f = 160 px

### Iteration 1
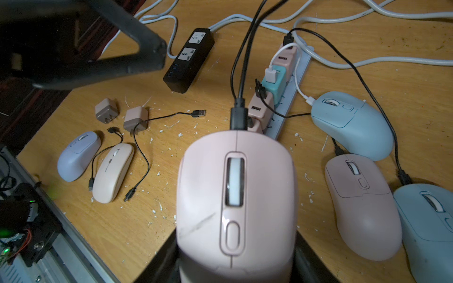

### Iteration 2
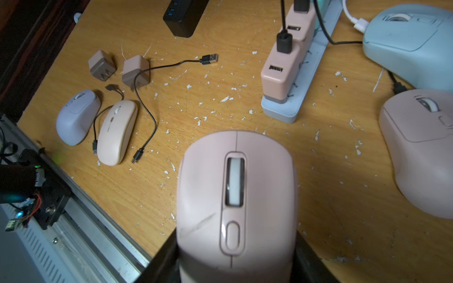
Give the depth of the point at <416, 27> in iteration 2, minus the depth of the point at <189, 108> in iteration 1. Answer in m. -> -0.186 m
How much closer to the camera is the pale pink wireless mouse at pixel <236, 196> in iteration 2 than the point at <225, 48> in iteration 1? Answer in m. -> 0.310 m
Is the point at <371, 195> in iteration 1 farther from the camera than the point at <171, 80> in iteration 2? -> Nope
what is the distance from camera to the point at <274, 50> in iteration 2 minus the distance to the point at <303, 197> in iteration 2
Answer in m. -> -0.028 m
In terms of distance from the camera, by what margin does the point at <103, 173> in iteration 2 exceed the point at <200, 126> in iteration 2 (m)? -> 0.039 m
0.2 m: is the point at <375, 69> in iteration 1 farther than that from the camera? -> Yep
